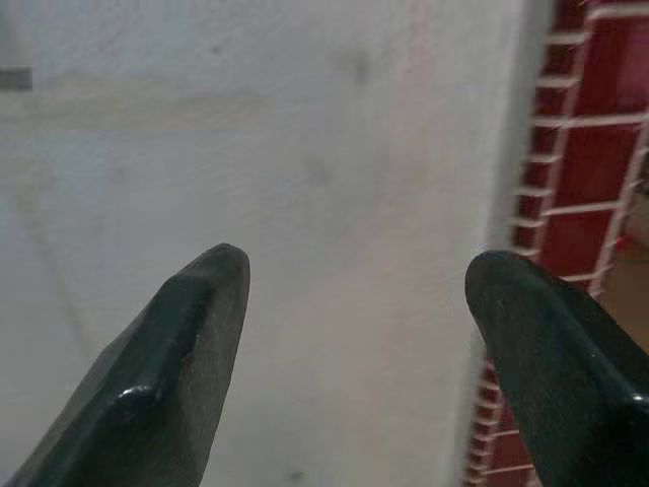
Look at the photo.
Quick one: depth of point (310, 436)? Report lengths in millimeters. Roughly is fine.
I'd say 353 mm.
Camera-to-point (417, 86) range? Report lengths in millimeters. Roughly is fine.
Around 211 mm.
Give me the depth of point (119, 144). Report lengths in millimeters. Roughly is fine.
The camera is 218 mm from point (119, 144).
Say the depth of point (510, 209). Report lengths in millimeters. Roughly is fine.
249 mm from the camera.
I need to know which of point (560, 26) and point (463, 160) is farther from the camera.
My answer is point (463, 160).
